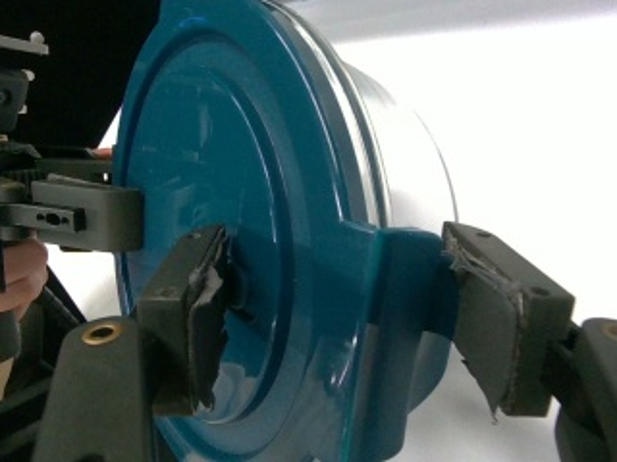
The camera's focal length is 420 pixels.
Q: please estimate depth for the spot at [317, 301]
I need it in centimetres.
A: Around 8.0 cm.
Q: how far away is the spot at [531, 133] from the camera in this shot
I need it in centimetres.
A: Around 16.2 cm.
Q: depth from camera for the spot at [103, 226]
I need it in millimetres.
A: Around 150 mm.
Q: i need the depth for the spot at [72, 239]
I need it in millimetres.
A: Around 153 mm.
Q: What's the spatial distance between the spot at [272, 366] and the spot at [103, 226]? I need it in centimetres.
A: Around 9.5 cm.
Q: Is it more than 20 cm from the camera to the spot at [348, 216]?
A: No.
